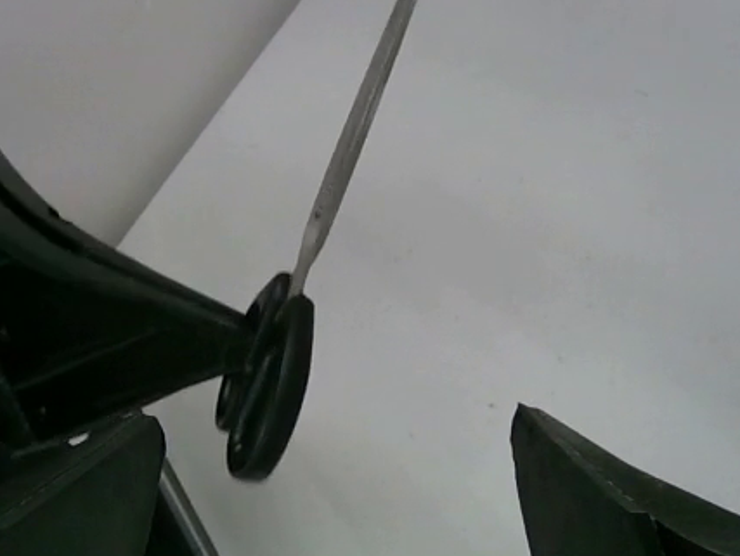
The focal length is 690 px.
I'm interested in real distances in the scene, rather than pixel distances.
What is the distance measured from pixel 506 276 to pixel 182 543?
308 mm

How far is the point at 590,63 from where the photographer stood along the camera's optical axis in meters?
0.470

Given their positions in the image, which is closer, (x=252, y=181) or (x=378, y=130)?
(x=378, y=130)

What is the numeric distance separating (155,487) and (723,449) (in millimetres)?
288

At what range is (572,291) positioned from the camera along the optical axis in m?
0.406

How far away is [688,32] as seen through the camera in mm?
436

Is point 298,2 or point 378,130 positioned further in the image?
point 298,2

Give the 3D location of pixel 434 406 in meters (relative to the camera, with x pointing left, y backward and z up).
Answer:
(-0.040, -0.427, -0.081)

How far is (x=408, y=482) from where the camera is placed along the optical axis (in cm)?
41.5

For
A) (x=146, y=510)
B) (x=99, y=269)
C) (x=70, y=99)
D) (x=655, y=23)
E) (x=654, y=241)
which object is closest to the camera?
(x=146, y=510)

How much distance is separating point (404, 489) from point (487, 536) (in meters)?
0.063

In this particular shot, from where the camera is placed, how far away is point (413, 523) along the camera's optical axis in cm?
40.1

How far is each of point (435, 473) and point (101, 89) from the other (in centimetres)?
50.5

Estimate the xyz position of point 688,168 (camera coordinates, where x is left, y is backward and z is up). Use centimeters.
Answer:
(-18.1, -39.7, 6.2)

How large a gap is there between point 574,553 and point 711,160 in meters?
0.347

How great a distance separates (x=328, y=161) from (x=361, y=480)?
27.1cm

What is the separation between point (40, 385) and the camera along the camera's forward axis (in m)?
0.217

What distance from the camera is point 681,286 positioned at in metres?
0.371

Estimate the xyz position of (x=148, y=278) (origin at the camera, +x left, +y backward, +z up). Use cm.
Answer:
(7.5, -23.2, 0.0)

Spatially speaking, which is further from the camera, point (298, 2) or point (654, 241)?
point (298, 2)

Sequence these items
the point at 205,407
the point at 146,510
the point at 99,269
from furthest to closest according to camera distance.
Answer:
the point at 205,407
the point at 99,269
the point at 146,510

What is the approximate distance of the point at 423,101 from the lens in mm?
546

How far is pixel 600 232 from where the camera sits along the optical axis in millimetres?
412
